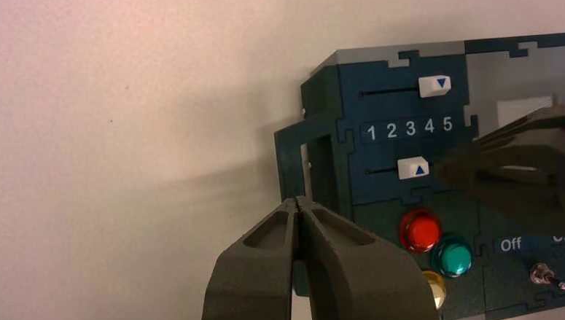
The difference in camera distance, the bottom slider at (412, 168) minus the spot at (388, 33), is -97 mm.
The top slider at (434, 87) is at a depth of 214 mm.
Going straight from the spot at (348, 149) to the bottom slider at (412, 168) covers 44 mm.
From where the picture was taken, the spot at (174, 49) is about 280 mm away.
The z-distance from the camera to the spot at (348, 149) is 221 mm.
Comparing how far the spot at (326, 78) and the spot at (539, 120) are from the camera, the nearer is the spot at (539, 120).
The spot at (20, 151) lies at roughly 264 mm from the camera.
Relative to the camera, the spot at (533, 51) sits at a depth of 243 mm.
